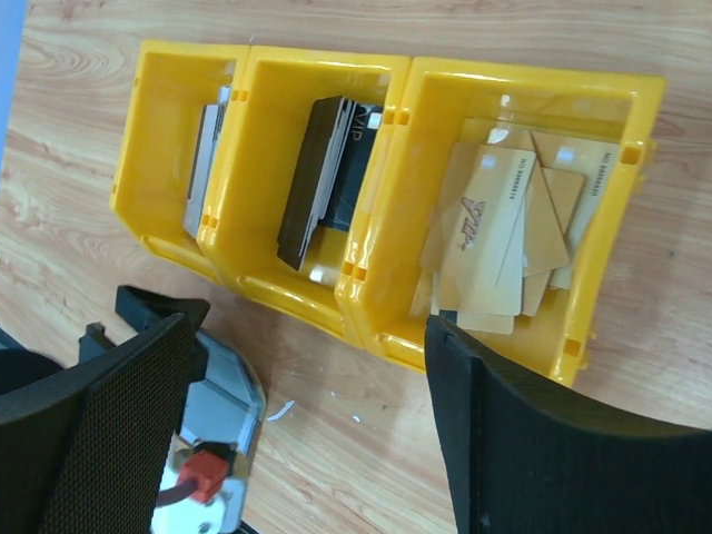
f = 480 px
What is the current distance between the fingertips and the tan credit card at (x=565, y=183)?
a: 20.2 centimetres
b: 35.2 centimetres
Answer:
a
